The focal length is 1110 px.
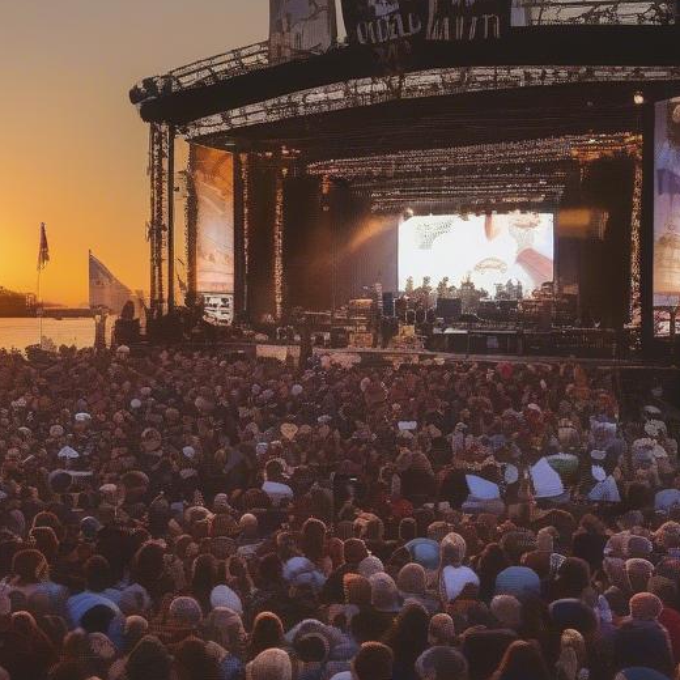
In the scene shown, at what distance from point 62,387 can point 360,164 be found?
16.2m

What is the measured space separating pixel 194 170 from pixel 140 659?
27.8 m

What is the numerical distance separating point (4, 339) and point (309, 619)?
248 feet

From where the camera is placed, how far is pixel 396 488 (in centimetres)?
1152

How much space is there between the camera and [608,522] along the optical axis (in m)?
11.4

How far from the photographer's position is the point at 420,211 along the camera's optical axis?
4070 centimetres

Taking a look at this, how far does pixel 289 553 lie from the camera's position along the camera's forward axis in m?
8.28

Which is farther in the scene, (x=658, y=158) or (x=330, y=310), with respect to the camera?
(x=330, y=310)

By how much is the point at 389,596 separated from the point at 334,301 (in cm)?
3217

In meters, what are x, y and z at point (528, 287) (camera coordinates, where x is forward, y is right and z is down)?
(39.81, 6.59, -1.82)

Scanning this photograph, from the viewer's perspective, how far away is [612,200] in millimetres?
32686

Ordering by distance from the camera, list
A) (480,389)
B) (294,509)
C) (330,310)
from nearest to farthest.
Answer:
(294,509) < (480,389) < (330,310)

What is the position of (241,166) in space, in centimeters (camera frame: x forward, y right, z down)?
(3367, -298, -516)

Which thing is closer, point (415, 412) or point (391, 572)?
point (391, 572)

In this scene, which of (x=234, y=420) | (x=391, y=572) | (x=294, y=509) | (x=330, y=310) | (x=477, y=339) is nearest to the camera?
(x=391, y=572)

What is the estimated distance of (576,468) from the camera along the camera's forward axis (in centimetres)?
1386

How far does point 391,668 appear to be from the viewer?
16.8ft

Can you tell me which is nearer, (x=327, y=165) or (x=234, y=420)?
(x=234, y=420)

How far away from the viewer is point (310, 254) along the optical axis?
3706 cm

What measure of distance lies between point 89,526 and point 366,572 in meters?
3.02

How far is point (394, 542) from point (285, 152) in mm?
25299

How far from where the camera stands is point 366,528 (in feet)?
28.9

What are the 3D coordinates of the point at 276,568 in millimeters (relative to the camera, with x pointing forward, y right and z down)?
(7387, -426, 1536)
